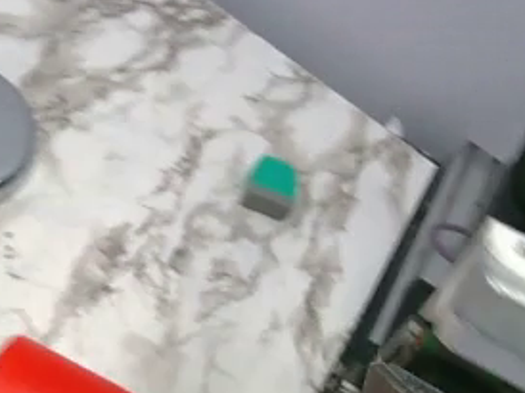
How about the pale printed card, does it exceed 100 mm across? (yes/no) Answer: pale printed card not found
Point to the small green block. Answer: [271, 184]
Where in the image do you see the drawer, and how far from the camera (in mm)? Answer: no drawer in view
